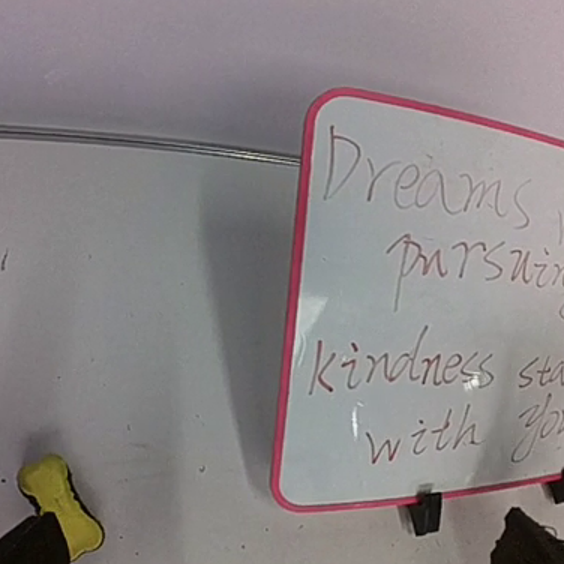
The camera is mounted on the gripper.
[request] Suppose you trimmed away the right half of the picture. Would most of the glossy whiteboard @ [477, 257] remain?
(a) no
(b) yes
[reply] a
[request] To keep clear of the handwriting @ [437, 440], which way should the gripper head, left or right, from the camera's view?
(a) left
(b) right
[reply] a
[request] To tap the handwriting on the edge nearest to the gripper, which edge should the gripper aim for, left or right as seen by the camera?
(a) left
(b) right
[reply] a
